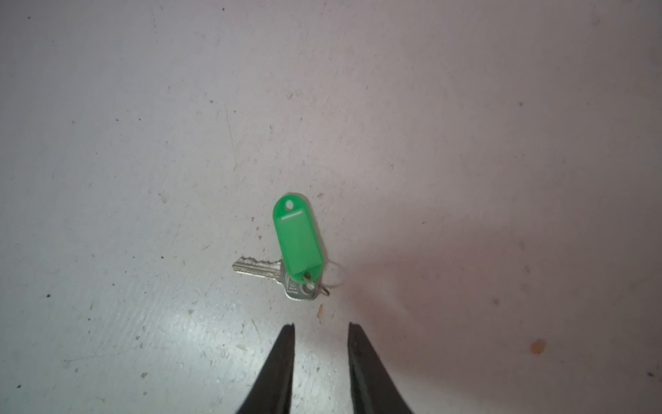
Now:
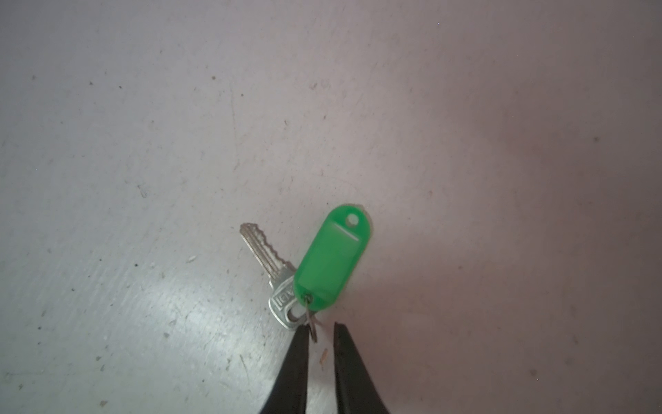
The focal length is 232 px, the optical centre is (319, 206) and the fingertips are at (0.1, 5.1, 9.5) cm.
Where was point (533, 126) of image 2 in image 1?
[469, 102]
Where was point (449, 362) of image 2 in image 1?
[424, 301]
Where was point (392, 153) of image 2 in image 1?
[358, 139]
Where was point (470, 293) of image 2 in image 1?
[434, 242]
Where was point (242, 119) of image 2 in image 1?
[236, 130]
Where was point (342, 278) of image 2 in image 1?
[316, 248]
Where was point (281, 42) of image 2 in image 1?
[261, 66]
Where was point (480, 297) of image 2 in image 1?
[443, 244]
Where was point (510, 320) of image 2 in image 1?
[471, 260]
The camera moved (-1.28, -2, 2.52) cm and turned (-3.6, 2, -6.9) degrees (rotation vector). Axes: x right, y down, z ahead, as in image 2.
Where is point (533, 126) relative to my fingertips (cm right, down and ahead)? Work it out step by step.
Same point in image 1: (469, 102)
Lens distortion: small
Without the rotation = (469, 102) rotated by (3.6, -2, 6.9) degrees = (474, 105)
Shift in x = 474 − 533 = -59 px
Pixels from centre = 474 − 319 = 155 px
Depth = (focal length × move right − pixels from centre × move ahead) / shift = (232 × (-1.28) − 155 × 2.52) / (-59) = (-296.96 − 390.6) / (-59) = -687.56 / (-59) = 11.7 cm
Right of the camera ≈ 10.9 cm
Down from the camera ≈ -3.8 cm
From the fingertips = (right, down, depth) − fingertips = (10.9, -3.8, 11.7) − (0.1, 5.1, 9.5) = (10.8, -8.9, 2.2) cm
Between the fingers? no
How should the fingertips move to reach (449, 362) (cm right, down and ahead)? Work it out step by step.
Same point in image 1: (424, 301)
Lens distortion: small
Without the rotation = (424, 301) rotated by (3.6, -2, 6.9) degrees = (401, 294)
Shift in y = 294 − 362 = -68 px
Pixels from centre = 294 − 206 = 88 px
Depth = (focal length × move down − pixels from centre × move ahead) / shift = (232 × (-2) − 88 × 2.52) / (-68) = (-464 − 221.76) / (-68) = -685.76 / (-68) = 10.1 cm
Right of the camera ≈ 5.7 cm
Down from the camera ≈ 6.3 cm
From the fingertips = (right, down, depth) − fingertips = (5.7, 6.3, 10.1) − (0.1, 5.1, 9.5) = (5.6, 1.2, 0.6) cm
Between the fingers? no
